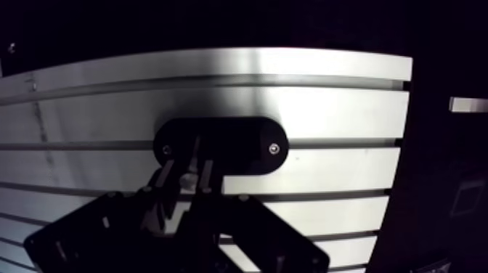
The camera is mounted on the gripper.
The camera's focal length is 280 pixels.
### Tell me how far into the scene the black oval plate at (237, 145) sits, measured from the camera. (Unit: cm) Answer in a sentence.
The estimated depth of the black oval plate at (237, 145) from the camera is 20.7 centimeters.

